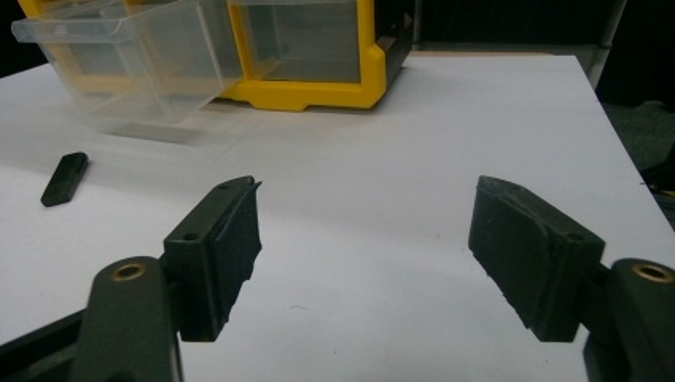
> Which is further into the scene, the point at (274, 171) or the point at (316, 104)? Tell me briefly.
Probably the point at (316, 104).
> I'd like the distance from the camera to the point at (465, 207). Tell me briefly.
Maybe 202 mm.
> The point at (640, 304) or the bar at pixel (66, 177): which one is nearer the camera? Tell me briefly.
I'd say the point at (640, 304).
> Less than 1000 mm between the lens and the point at (23, 81)?
yes
